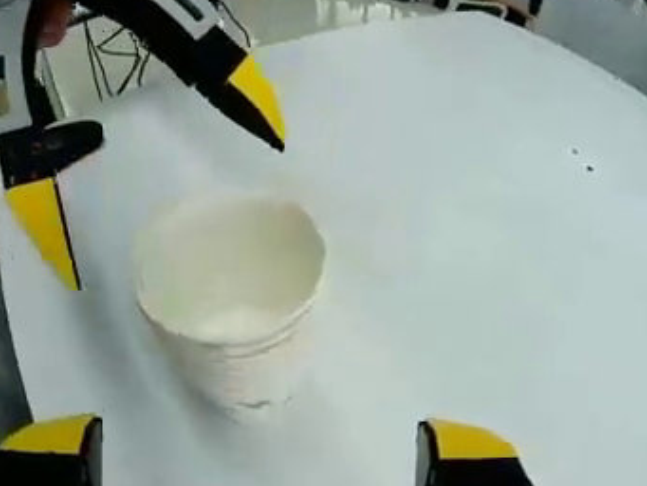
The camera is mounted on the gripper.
The distance from the camera to the spot at pixel 448,373 comes out to 24.2 centimetres.
The spot at pixel 462,270 lies at roughly 30.2 centimetres from the camera.
The depth of the spot at pixel 581,69 minus the depth of the spot at pixel 296,150 comes out to 31.9 centimetres.
Of the spot at pixel 348,243 and the spot at pixel 18,162, the one in front from the camera's view is the spot at pixel 18,162.
The camera depth at the spot at pixel 10,118 is 11.5 centimetres.
Between the spot at pixel 581,69 and the spot at pixel 18,162, the distance is 100.4 centimetres.
